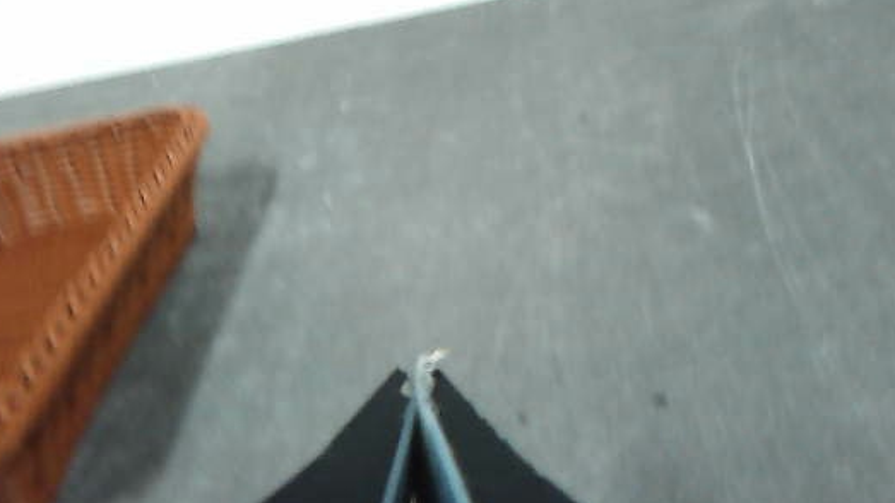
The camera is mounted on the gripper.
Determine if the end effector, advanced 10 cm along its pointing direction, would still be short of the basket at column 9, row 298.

Yes.

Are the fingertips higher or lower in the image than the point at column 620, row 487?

Higher.

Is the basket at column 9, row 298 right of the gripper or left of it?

Left.

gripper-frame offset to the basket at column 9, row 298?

23.7 cm left, 12.1 cm down and 28.4 cm forward.

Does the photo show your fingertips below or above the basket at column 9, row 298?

Below.

